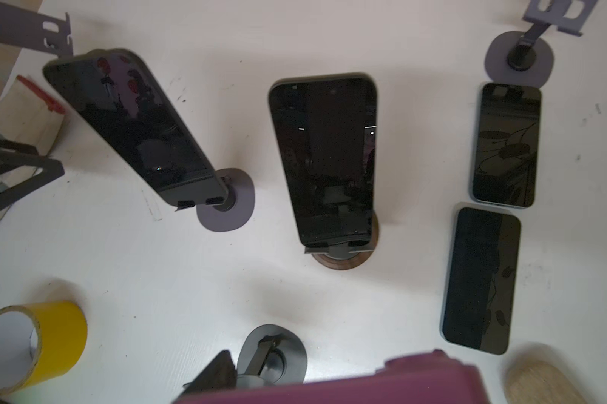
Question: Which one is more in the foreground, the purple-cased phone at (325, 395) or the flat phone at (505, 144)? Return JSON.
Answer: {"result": "purple-cased phone"}

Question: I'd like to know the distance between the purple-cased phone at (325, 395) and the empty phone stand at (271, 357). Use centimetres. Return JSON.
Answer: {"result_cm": 27.8}

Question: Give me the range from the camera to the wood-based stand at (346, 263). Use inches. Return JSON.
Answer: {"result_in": 12.1}

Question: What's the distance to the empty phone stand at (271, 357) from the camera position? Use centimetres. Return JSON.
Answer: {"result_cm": 29.5}

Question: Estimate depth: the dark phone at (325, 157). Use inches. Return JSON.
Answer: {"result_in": 7.5}

